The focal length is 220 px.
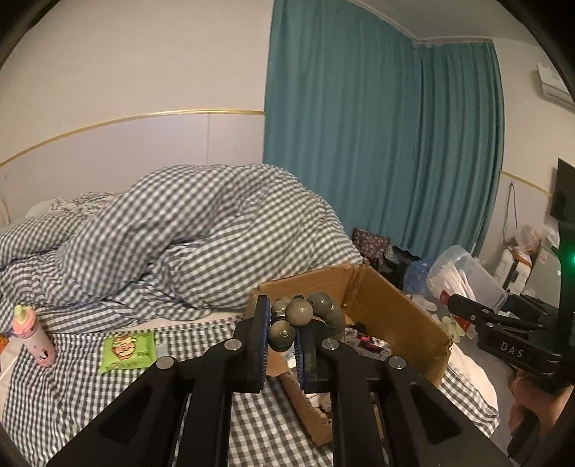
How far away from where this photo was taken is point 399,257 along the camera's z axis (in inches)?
80.81

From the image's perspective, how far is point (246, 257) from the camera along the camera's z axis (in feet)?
1.578

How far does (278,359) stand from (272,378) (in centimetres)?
14.4

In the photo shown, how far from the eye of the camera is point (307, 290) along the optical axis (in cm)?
44.5

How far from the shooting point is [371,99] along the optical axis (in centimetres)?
141.3

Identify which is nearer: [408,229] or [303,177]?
[303,177]

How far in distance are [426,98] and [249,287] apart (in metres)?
2.418

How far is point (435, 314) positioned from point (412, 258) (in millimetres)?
904

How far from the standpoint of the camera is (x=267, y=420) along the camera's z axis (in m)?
0.284

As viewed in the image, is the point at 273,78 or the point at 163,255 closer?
the point at 163,255

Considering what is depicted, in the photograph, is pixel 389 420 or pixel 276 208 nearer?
pixel 389 420

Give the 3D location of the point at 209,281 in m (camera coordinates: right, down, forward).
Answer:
(-0.151, 0.078, 0.461)

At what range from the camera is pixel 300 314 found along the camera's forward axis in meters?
0.097

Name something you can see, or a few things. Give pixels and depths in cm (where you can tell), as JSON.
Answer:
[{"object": "flat green packet", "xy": [129, 350], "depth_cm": 34.2}, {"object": "big checked blanket", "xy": [187, 234], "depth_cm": 44.8}, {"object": "small pink bottle", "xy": [34, 336]}]

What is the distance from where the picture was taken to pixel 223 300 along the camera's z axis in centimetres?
47.7

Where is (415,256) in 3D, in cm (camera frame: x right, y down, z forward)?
(147.4, 11.6, 207.1)

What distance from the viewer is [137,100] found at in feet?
2.750

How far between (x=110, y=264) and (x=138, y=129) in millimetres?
979
